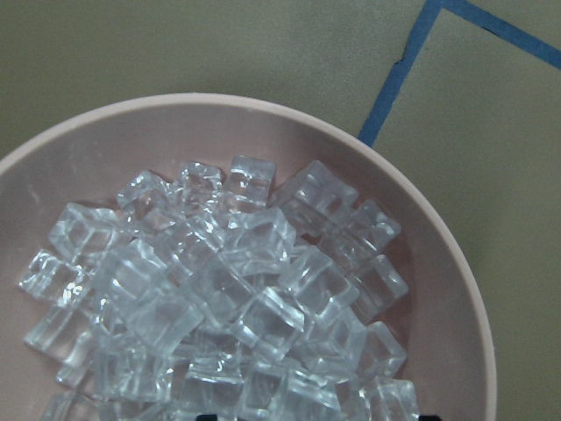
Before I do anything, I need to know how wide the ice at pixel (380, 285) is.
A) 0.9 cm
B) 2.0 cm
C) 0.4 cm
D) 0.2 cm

B)

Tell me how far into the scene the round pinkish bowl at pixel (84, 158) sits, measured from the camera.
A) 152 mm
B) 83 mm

A)

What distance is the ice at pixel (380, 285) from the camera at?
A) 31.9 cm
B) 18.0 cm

B)

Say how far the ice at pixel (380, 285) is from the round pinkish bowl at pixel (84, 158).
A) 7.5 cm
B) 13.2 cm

B)

